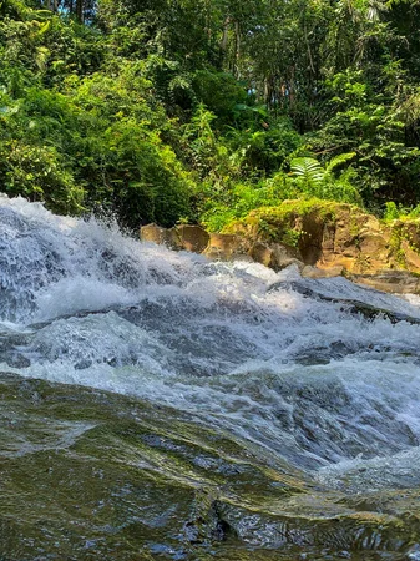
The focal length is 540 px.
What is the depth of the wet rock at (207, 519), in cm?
172.8
